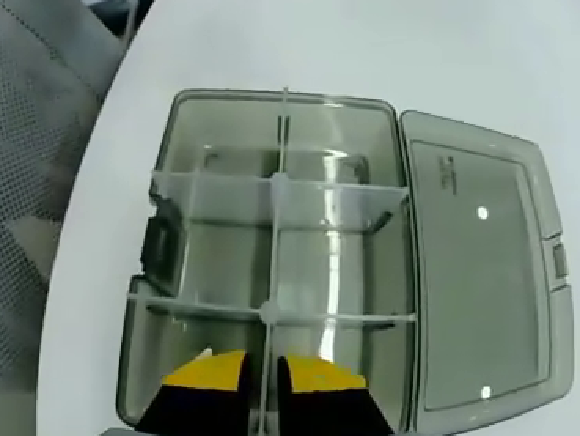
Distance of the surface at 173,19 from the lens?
Roughly 10in
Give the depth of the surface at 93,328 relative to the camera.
Roughly 6in
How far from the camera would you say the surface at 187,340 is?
Roughly 6in
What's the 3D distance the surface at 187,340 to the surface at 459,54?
Roughly 12in
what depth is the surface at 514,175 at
Roughly 7in
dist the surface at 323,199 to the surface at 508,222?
Roughly 5in
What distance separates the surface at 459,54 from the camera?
Roughly 10in
